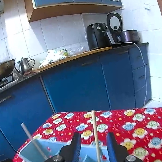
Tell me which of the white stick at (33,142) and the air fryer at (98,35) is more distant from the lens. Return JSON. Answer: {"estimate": "air fryer"}
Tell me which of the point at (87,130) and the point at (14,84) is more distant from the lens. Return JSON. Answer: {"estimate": "point at (14,84)"}
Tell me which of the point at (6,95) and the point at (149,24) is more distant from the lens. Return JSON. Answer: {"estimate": "point at (149,24)"}
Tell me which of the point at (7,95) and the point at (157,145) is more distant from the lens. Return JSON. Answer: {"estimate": "point at (7,95)"}
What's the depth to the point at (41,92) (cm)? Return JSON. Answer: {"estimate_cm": 72.2}
